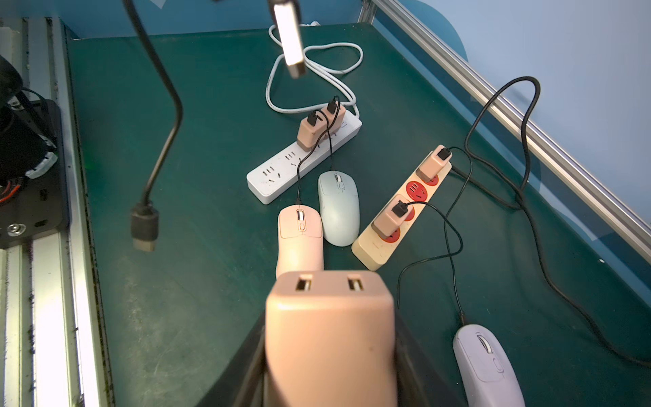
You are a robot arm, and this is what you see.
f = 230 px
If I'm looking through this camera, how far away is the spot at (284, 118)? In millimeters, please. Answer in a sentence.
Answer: The spot at (284, 118) lies at roughly 441mm from the camera.
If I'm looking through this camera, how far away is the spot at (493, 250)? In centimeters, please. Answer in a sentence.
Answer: Seen from the camera, the spot at (493, 250) lies at a depth of 39.8cm.
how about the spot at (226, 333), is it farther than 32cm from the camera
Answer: no
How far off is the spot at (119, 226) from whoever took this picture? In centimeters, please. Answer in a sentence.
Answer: Measured from the camera, the spot at (119, 226) is 27.8cm away.
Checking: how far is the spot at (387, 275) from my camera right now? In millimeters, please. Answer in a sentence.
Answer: The camera sees the spot at (387, 275) at a depth of 329mm.
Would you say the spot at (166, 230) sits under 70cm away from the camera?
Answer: yes
